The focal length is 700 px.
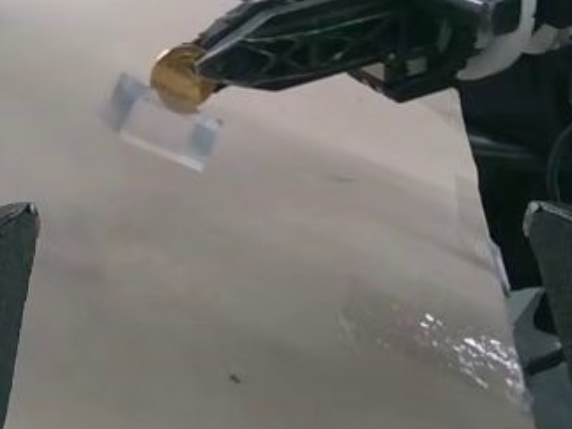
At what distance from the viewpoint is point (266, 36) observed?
0.727ft

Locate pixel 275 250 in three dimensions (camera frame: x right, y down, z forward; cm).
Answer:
(-0.6, 1.7, 34.3)

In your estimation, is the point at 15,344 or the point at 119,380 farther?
the point at 119,380

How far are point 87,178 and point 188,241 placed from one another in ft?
0.20

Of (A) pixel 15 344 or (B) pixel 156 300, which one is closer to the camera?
(A) pixel 15 344

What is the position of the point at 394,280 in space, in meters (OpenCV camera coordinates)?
(0.053, 0.033, 0.363)

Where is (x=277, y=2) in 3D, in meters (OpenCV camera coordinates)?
(-0.004, -0.073, 0.237)

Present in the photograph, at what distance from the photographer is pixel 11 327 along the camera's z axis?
0.09m

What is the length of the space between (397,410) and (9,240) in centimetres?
22.7

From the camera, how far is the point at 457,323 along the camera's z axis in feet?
1.16

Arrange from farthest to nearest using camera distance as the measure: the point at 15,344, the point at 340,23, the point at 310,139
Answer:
the point at 310,139, the point at 340,23, the point at 15,344

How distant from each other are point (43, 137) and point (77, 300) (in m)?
0.12

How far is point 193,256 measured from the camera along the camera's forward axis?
31.5cm

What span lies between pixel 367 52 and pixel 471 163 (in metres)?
0.32

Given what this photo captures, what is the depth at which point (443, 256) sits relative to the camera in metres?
0.41

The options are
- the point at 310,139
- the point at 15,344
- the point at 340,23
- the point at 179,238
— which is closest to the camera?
the point at 15,344

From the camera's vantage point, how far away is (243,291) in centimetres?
30.8

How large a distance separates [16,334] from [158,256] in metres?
0.22

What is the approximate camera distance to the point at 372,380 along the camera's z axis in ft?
0.96

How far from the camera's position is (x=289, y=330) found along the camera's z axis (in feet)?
0.98

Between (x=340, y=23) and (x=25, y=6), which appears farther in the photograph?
(x=25, y=6)

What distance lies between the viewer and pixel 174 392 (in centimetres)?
24.4

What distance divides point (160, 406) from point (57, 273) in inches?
2.85
